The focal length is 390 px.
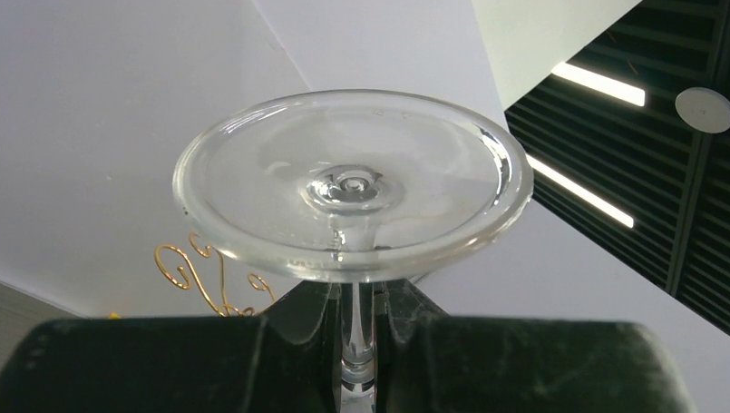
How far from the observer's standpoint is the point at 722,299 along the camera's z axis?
7.595ft

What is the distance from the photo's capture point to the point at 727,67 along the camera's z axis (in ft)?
4.81

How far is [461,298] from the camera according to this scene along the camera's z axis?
1.02 metres

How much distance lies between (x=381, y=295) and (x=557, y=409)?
2.72 inches

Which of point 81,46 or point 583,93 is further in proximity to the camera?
point 583,93

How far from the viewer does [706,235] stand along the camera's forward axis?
2105mm

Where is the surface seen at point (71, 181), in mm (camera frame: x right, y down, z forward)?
(-452, -38, 595)

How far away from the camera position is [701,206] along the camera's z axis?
79.23 inches

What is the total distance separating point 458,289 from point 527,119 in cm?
207.9

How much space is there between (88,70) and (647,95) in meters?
2.19

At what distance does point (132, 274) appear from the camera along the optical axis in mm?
725

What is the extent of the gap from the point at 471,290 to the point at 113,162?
2.755ft

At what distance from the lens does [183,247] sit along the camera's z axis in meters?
0.74

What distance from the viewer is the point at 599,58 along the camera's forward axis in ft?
6.34

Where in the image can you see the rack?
(197, 273)

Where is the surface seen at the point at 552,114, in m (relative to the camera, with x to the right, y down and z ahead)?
(1.199, -0.585, 2.499)

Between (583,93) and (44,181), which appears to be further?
(583,93)
